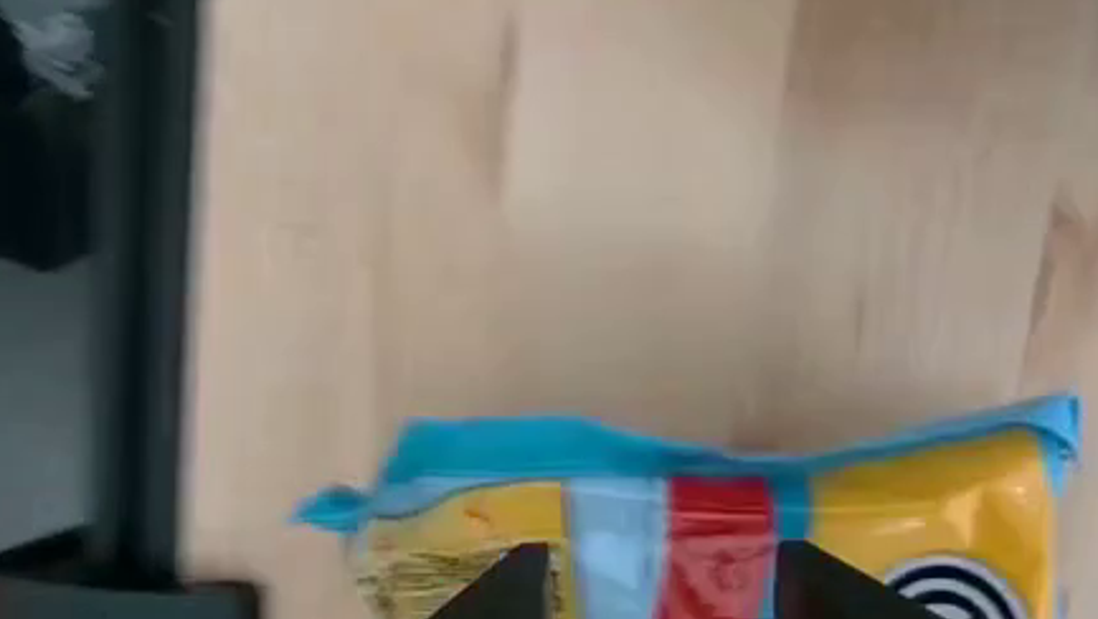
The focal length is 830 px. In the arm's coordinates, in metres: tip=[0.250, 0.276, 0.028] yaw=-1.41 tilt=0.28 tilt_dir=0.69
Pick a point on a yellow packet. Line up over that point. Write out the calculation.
Yellow packet: at (906, 513)
Where the gripper would land: (676, 568)
Offset right in the picture ≈ 0.030 m
Offset up in the picture ≈ 0.007 m
Picture right, in the arm's axes = (cos(yaw), sin(yaw)) = (cos(-1.41), sin(-1.41)) = (0.160, -0.987)
Picture up, in the arm's axes = (-sin(yaw), cos(yaw)) = (0.987, 0.160)
Move = offset right · picture right + offset up · picture up = 0.030 · (0.160, -0.987) + 0.007 · (0.987, 0.160) = (0.012, -0.028) m
Goal = tip + move = (0.250, 0.276) + (0.012, -0.028) = (0.262, 0.248) m
Distance to move = √(0.012² + (-0.028)²) = 0.030 m
Lined up before moving (within 0.02 m)? 0.030 ≥ 0.02, so no
